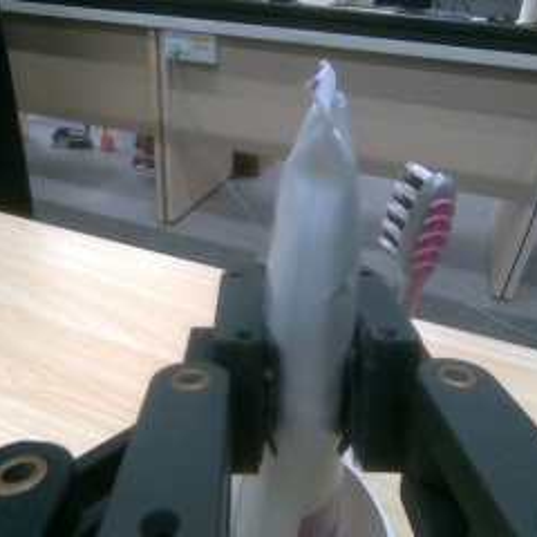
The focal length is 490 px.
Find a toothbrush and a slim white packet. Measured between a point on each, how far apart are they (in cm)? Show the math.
Toothbrush: at (419, 218), depth ~ 12.3 cm
Slim white packet: at (287, 497), depth ~ 8.7 cm
Difference across the image ~ 6.5 cm
Depth difference = 12.3 - 8.7 = 3.6 cm
Straight-line distance = sqrt(difference across the image**2 + depth difference**2) = sqrt(6.5**2 + 3.6**2) = 7.4 cm
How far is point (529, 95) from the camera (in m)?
1.17
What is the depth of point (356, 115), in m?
1.32
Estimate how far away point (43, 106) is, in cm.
169.6
